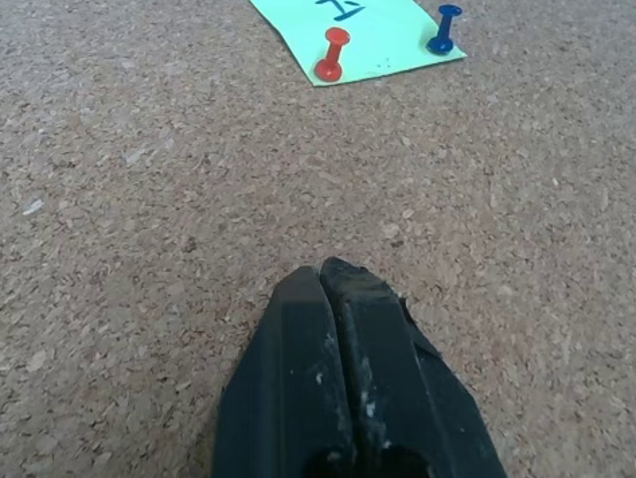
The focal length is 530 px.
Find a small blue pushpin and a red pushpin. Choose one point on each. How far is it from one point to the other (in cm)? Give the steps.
Small blue pushpin: pixel (439, 45), depth ≈ 15.8 cm
Red pushpin: pixel (328, 72), depth ≈ 14.7 cm
Gap in the image plane ≈ 3.6 cm
Depth gap = 15.8 - 14.7 = 1.1 cm
Straight-line distance = sqrt(gap in the image plane^2 + depth gap^2) = sqrt(3.6^2 + 1.1^2) = 3.8 cm
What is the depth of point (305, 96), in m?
0.144
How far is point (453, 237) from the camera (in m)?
0.118
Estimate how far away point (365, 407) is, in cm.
6.1
